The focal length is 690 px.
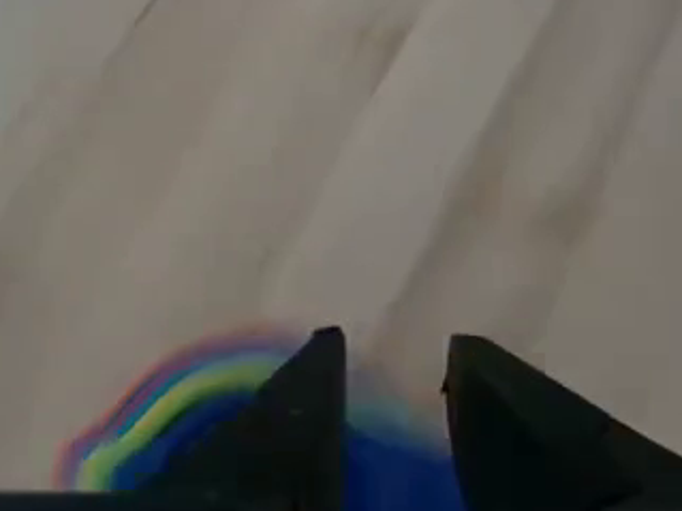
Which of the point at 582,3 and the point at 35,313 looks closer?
the point at 35,313

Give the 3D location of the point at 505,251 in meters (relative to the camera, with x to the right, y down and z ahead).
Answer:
(0.058, -0.002, 0.246)

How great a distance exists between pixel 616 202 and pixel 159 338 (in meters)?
0.170

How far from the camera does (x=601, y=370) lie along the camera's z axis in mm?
239

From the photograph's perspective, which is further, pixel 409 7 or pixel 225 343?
pixel 409 7

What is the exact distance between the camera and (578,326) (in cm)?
24.2

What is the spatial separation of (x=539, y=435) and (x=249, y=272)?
174mm

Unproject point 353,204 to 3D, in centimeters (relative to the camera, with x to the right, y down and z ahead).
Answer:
(0.4, -1.8, 24.6)

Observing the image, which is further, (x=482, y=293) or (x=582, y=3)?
(x=582, y=3)

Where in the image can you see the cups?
(169, 417)

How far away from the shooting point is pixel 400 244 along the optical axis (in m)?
0.244

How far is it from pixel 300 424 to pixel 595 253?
20.1 cm

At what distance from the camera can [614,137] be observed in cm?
26.1

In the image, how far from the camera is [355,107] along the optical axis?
0.255 metres

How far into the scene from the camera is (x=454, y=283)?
0.794 ft

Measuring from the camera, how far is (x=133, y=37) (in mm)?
255

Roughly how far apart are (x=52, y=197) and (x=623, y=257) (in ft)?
0.664

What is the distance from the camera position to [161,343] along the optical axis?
229mm
